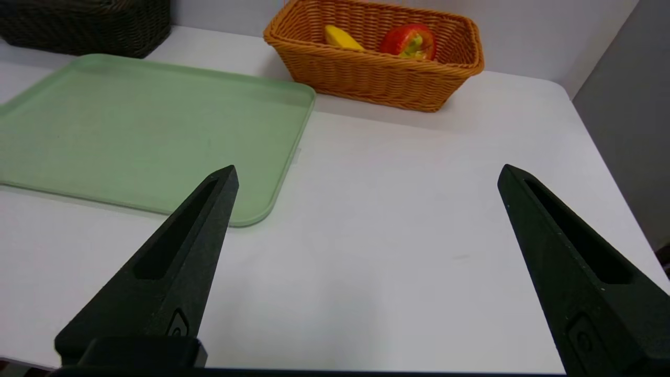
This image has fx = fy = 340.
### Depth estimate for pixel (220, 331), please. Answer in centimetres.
The camera is separated from pixel (220, 331) by 27 cm.

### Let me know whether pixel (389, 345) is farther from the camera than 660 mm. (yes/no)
no

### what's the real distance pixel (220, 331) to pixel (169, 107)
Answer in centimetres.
Pixel (220, 331) and pixel (169, 107) sit about 33 cm from each other.

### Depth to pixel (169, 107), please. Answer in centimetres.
From the lens, pixel (169, 107) is about 47 cm away.

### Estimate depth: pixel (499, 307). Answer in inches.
The camera is separated from pixel (499, 307) by 12 in.

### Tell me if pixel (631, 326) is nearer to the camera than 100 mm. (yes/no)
yes

